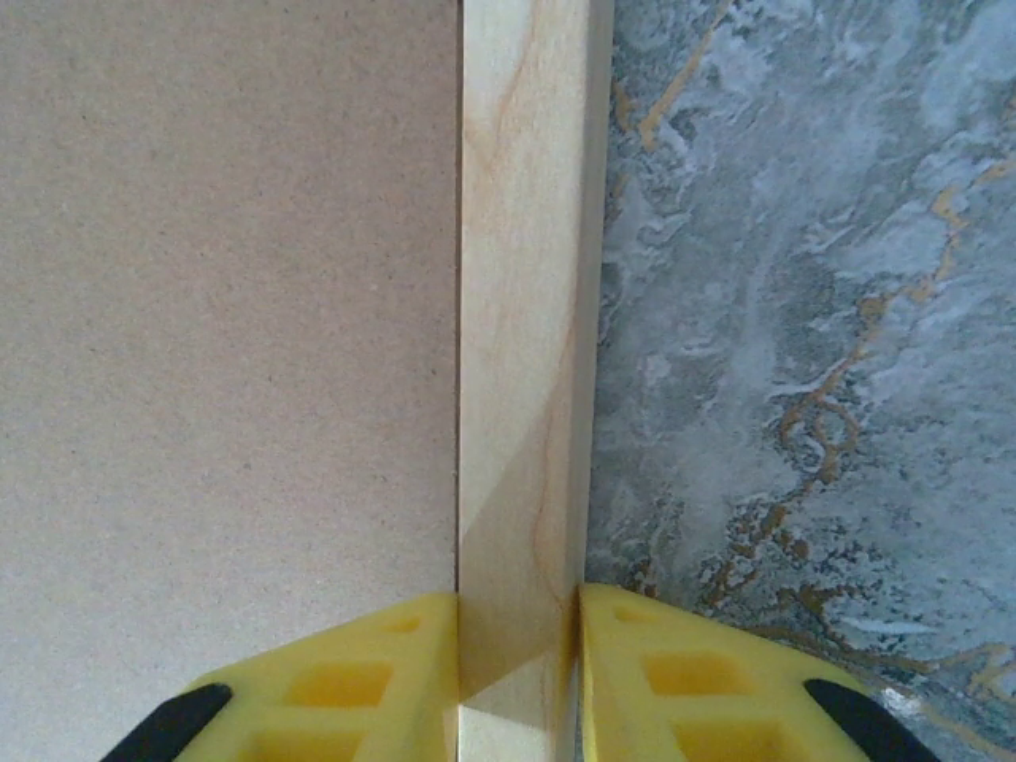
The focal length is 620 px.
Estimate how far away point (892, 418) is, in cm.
7.8
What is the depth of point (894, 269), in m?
0.075
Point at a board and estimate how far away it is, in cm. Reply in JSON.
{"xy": [534, 56], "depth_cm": 7.6}
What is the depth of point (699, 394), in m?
0.086
